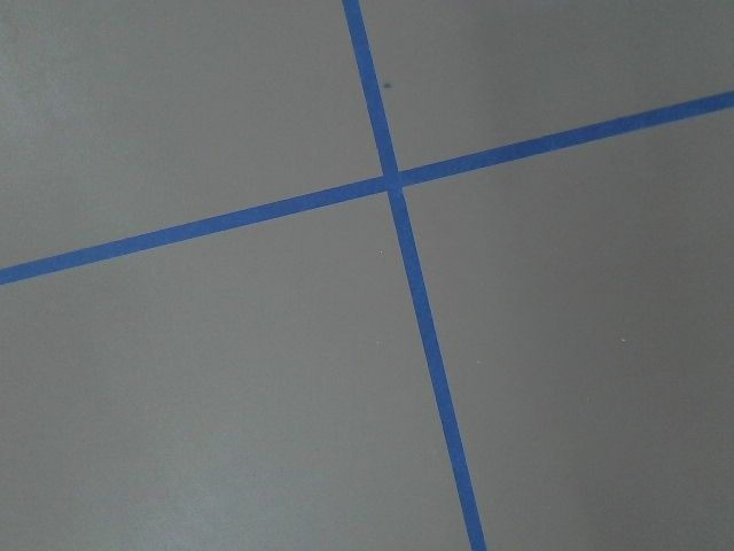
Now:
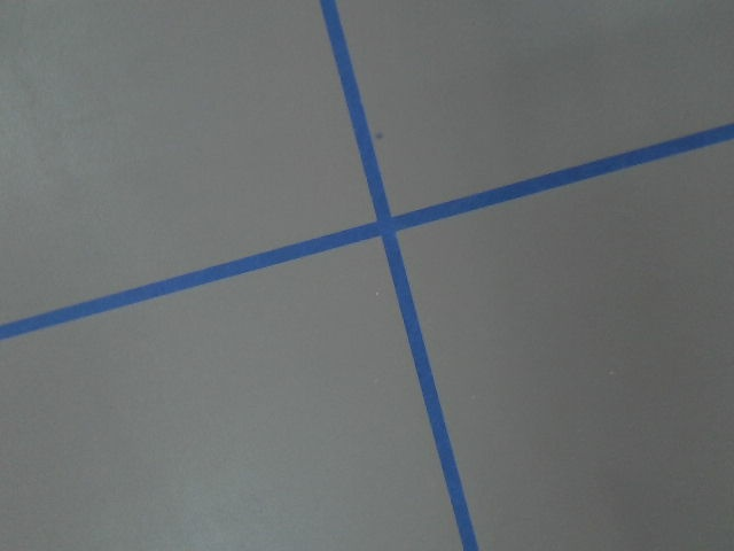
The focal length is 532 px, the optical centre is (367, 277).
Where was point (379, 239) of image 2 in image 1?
[384, 194]
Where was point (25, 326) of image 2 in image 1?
[5, 279]
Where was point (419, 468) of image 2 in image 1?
[419, 434]
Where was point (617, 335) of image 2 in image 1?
[626, 300]
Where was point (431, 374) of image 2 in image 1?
[435, 337]
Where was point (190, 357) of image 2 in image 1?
[183, 315]
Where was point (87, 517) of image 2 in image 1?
[70, 481]
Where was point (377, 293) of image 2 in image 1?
[382, 251]
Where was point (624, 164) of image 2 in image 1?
[640, 123]
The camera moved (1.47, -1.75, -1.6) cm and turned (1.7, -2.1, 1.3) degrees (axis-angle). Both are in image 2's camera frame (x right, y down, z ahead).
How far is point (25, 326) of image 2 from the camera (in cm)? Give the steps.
In image 1: (5, 279)
Lens distortion: small
Corrected for the turn = (5, 279) rotated by (-1.7, 2.1, -1.3) degrees = (33, 302)
Parallax in y = 302 − 326 = -24 px
Pixels from centre = 302 − 277 = 25 px
Depth = (focal length × move down − pixels from centre × move ahead) / parallax = (532 × (-1.75) − 25 × (-1.6)) / (-24) = (-931 − (-40)) / (-24) = -891 / (-24) = 37.1 cm
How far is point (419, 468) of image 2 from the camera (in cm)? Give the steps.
In image 1: (419, 434)
Lens distortion: small
Corrected for the turn = (419, 434) rotated by (-1.7, 2.1, -1.3) degrees = (443, 451)
Parallax in x = 443 − 419 = 24 px
Pixels from centre = 443 − 367 = 76 px
Depth = (focal length × move right − pixels from centre × move ahead) / parallax = (532 × 1.47 − 76 × (-1.6)) / 24 = (782.04 − (-121.6)) / 24 = 903.64 / 24 = 37.7 cm
